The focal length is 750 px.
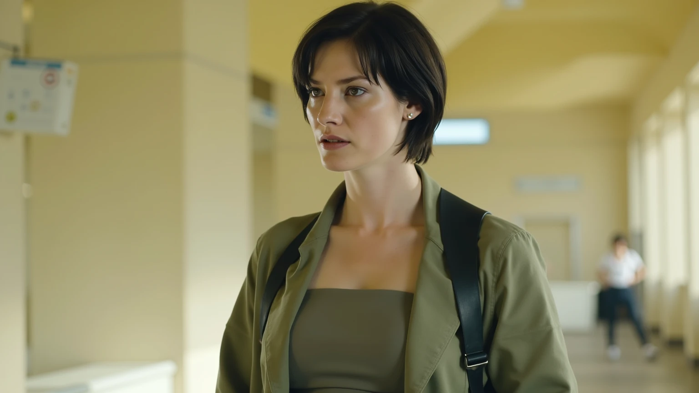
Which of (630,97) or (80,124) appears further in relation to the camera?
(630,97)

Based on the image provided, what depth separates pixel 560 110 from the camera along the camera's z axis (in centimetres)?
1938

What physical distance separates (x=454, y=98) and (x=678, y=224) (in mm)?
5898

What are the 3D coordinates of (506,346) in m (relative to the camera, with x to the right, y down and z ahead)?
(0.34, 0.33, 1.65)

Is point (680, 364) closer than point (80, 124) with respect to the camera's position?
No

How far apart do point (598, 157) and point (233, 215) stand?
591 inches

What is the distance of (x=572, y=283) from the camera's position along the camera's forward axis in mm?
17125

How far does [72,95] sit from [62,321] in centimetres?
232

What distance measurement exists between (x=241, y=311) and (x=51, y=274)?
4.09 meters

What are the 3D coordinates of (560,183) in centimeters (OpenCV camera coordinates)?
(541, -33, 1927)

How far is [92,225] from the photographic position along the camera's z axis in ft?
18.4

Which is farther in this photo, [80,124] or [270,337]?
[80,124]

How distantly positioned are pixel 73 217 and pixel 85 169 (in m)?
0.37

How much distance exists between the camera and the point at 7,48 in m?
3.78

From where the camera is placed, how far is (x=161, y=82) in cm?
557

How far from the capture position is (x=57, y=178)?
5.63m

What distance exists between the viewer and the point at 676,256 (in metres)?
14.9

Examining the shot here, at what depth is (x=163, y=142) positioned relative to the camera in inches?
219

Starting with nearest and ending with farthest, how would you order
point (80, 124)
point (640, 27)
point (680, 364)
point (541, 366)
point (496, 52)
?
point (541, 366) → point (80, 124) → point (680, 364) → point (640, 27) → point (496, 52)

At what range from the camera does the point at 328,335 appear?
5.79 ft

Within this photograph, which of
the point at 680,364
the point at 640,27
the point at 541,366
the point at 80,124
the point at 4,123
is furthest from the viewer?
the point at 640,27

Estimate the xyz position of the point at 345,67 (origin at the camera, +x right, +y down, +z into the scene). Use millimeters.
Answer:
(-10, -305, 1776)

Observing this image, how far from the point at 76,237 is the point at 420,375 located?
454 centimetres
